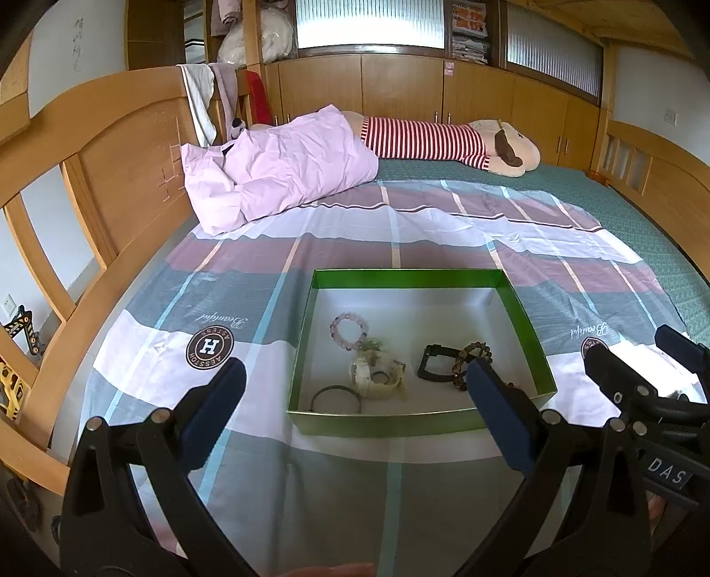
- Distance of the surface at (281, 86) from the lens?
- 1002 mm
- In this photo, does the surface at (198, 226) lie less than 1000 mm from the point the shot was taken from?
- Yes
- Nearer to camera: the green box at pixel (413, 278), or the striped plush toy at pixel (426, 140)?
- The green box
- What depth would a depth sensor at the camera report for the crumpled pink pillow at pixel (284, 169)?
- 631 mm
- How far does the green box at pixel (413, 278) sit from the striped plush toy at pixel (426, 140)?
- 846 mm
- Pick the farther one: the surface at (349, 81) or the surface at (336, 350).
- The surface at (349, 81)
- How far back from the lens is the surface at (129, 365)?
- 314 mm
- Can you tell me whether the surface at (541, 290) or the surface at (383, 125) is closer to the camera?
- The surface at (541, 290)
